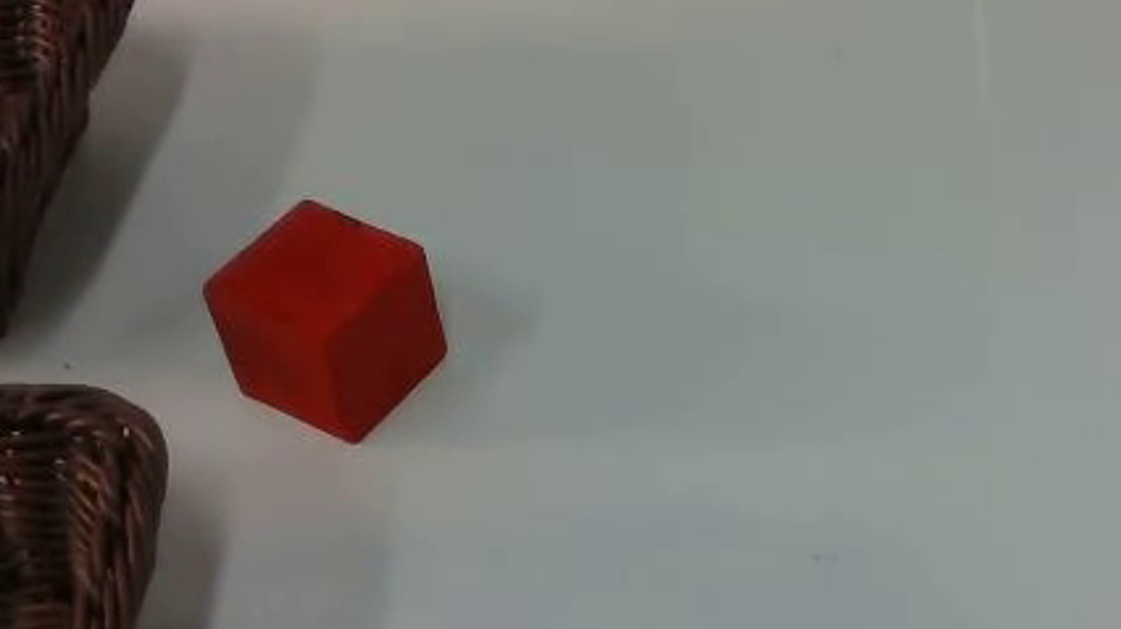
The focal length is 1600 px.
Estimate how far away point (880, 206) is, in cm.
59.5
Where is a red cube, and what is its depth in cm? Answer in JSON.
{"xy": [327, 325], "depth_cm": 49.2}
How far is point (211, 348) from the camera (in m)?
0.553
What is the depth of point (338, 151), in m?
0.622
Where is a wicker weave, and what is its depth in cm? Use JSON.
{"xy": [53, 475], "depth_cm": 45.3}
